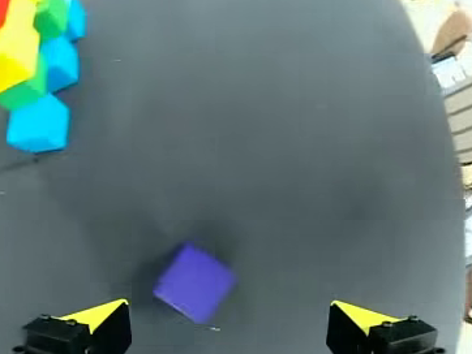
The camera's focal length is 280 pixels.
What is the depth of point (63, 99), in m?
0.16
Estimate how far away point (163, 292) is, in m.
0.13
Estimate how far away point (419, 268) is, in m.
0.17
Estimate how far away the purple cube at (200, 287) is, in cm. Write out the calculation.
True span ≈ 3.3 cm
Edge pixels: (168, 266), (221, 301)
Span in the image = sqrt((221 - 168)^2 + (301 - 266)^2) = 64 px
Depth = focal length * true span / span in the image = 280 * 3.3 / 64 = 14.4 cm
